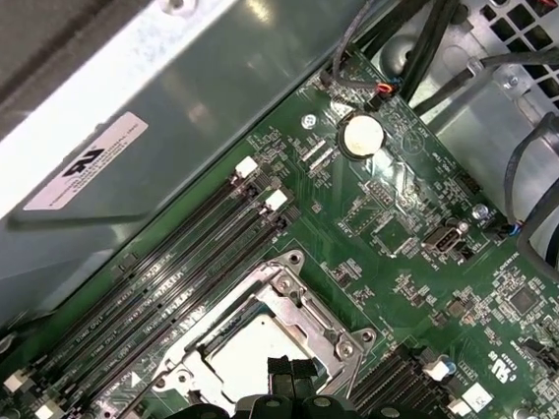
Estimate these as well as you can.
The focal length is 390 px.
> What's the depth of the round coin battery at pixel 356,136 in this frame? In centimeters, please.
19.6
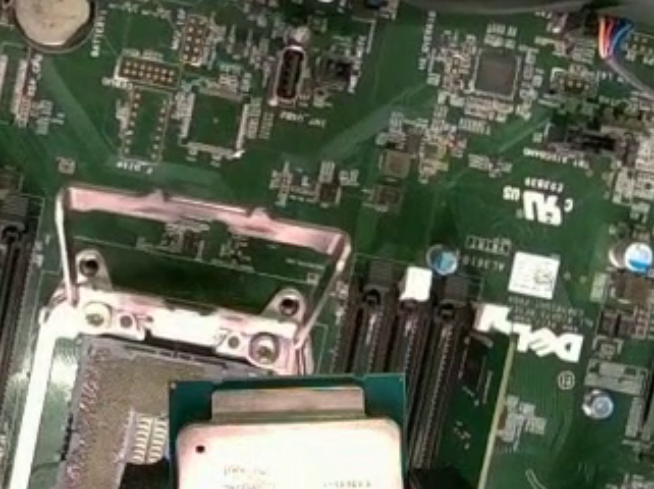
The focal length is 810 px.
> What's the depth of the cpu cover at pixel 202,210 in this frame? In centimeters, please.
21.6
